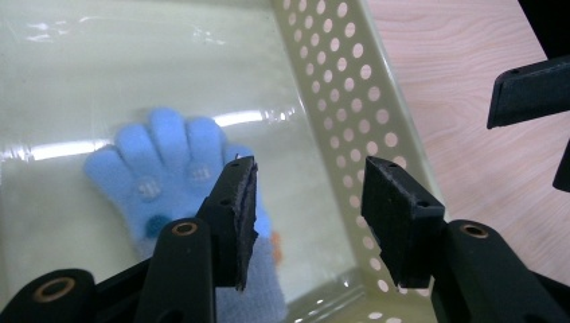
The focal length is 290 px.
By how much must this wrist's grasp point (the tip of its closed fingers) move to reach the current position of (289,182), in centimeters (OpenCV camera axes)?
(-0.6, 0.8, 10.4)

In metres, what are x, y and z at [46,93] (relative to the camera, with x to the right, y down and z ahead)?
(-0.136, -0.039, 0.164)

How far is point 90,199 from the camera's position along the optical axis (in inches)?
6.35

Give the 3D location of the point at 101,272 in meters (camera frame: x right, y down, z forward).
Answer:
(-0.099, 0.059, 0.155)

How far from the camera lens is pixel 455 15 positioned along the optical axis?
400 mm

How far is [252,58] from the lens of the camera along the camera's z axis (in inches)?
9.11

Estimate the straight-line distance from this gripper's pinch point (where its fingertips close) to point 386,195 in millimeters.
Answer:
35

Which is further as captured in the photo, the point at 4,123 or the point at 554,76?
the point at 4,123

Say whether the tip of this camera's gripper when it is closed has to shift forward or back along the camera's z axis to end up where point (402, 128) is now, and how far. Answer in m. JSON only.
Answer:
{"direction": "forward", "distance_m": 0.056}

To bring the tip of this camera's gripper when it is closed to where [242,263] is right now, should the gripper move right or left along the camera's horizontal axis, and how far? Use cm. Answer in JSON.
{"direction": "left", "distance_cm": 2.1}

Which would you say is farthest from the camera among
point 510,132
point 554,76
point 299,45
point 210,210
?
point 510,132

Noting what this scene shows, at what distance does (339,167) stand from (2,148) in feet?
0.65

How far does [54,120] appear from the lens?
0.16m

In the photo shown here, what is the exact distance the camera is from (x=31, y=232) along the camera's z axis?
0.15 metres

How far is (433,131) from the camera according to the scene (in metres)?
0.31

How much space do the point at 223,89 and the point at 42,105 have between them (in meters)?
0.11

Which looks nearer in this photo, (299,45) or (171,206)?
(171,206)

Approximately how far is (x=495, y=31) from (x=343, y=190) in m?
0.42

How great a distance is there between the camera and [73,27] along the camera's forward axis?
7.07 inches

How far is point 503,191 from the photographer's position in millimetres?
336

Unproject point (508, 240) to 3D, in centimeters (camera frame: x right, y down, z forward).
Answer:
(24.3, 8.5, 31.5)

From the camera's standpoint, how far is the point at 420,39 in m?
0.34

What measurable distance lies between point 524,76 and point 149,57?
0.685ft

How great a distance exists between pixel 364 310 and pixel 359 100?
145 millimetres

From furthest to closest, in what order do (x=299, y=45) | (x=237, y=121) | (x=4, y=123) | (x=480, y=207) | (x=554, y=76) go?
(x=480, y=207), (x=299, y=45), (x=237, y=121), (x=4, y=123), (x=554, y=76)

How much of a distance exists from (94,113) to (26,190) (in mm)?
53
